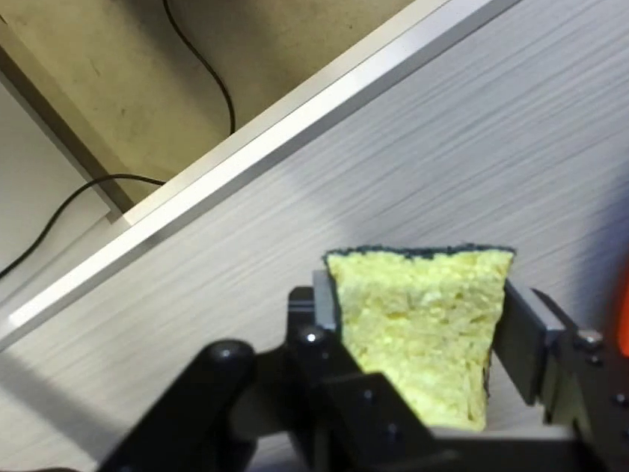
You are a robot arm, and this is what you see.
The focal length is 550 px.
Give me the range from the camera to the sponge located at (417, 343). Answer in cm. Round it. 15
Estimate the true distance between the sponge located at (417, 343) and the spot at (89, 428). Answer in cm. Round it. 21
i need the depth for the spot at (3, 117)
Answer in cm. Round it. 116
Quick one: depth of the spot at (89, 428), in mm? 285
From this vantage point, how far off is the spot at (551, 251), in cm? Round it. 20
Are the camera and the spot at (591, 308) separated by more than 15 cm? yes
